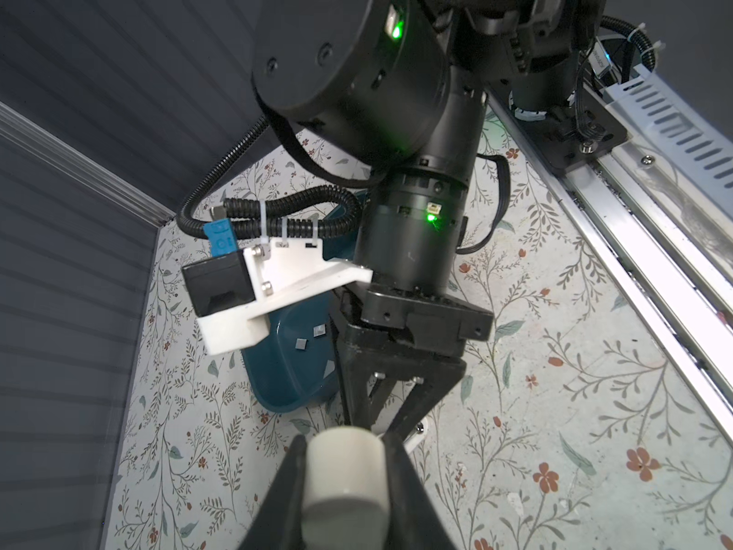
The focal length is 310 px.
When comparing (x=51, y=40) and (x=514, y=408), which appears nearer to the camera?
(x=514, y=408)

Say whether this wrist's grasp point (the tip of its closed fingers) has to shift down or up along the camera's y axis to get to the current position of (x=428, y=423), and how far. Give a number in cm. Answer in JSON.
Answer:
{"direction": "down", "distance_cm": 8.5}

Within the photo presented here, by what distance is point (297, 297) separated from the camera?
147 millimetres

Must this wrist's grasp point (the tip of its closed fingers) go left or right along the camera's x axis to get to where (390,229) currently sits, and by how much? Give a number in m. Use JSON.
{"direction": "right", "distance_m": 0.020}

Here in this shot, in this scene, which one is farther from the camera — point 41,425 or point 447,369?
point 41,425

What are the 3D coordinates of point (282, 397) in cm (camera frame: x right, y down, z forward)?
(-9.6, 13.0, 34.4)

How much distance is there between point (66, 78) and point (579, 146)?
78.0cm

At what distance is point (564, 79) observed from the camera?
1.087 ft

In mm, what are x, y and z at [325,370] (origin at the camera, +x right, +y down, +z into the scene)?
(-51, 107, 369)

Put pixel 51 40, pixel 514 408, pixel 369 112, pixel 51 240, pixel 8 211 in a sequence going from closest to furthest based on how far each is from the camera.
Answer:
pixel 369 112 < pixel 514 408 < pixel 51 40 < pixel 8 211 < pixel 51 240

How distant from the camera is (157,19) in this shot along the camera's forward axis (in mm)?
466

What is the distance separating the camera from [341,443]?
7.8 cm

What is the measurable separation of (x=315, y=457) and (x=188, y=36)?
65.5 cm

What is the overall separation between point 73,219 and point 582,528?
86.6 centimetres

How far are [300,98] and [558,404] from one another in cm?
29.5

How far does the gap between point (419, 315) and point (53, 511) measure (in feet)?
2.07

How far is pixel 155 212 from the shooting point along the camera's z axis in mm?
741

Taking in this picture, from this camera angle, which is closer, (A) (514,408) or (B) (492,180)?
(A) (514,408)

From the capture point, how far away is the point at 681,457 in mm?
234

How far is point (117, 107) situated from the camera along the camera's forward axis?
1.805ft

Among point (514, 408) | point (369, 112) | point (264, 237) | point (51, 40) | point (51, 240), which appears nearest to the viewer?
point (369, 112)

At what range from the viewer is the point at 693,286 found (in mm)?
268

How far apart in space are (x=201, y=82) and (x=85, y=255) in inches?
15.53

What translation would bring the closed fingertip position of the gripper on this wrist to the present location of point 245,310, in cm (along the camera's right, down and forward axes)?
(-5.0, -3.5, 5.1)

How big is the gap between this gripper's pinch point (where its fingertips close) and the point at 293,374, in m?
0.32

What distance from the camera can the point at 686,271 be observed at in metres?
0.27

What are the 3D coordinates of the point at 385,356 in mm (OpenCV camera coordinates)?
(9, 37, 152)
